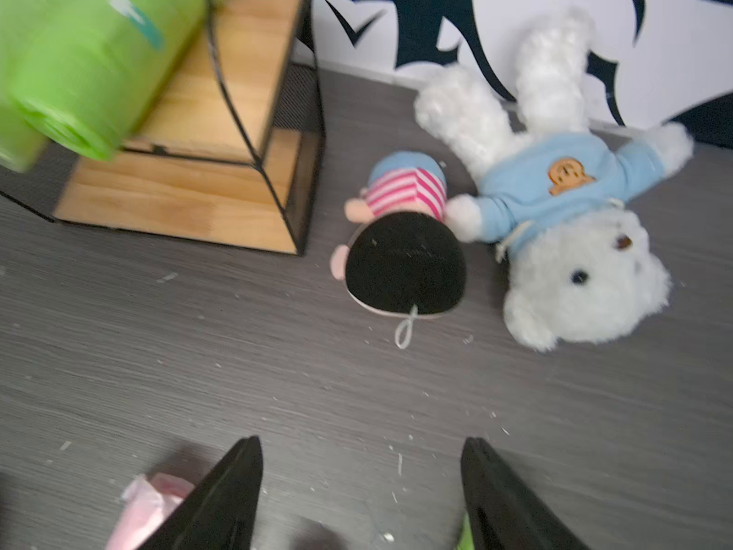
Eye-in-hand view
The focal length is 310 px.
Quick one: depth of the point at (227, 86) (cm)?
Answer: roughly 21.4 cm
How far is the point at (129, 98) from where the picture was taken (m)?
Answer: roughly 0.182 m
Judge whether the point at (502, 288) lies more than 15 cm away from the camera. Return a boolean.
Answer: true
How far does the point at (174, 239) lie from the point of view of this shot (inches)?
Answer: roughly 14.3 in
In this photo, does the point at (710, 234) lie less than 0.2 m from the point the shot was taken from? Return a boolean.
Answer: false
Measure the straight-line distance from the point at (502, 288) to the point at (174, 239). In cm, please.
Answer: roughly 38.3 cm
